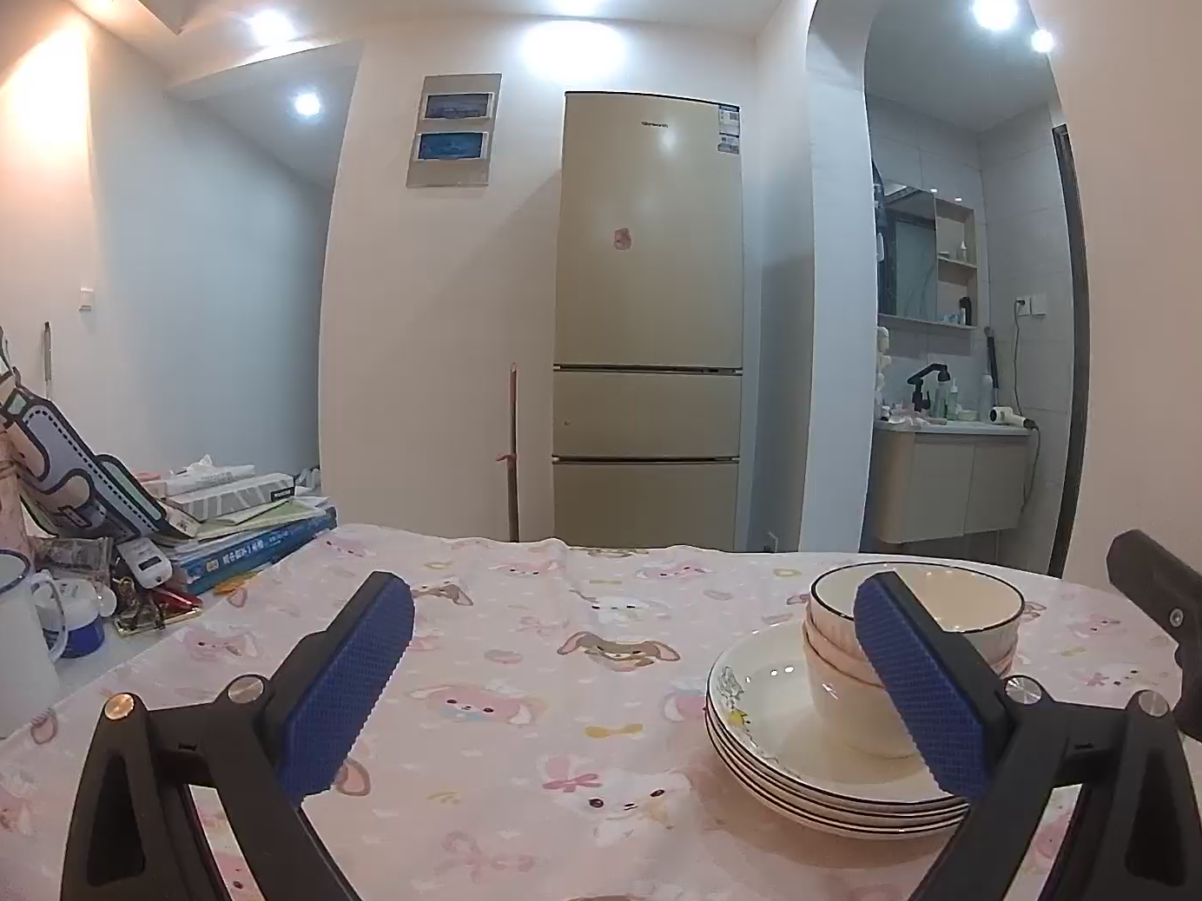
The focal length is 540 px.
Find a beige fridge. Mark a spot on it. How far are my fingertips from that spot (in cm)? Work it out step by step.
Where the fingertips would meet: pixel (633, 560), depth ≈ 13.1 cm
Beige fridge: pixel (646, 362), depth ≈ 142.4 cm
Ahead = object depth - fingertip depth = 142.4 - 13.1 = 129.3 cm
Right of the fingertips ≈ 3.3 cm
Down from the fingertips ≈ -19.2 cm
Total distance = √(ahead² + right² + down²) = √(129.3² + 3.3² + (-19.2)²) = 130.8 cm
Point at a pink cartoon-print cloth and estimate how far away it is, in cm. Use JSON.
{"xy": [531, 792], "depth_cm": 22.9}
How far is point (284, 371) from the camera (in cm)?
322.1
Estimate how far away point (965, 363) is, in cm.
210.1
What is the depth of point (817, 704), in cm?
23.5
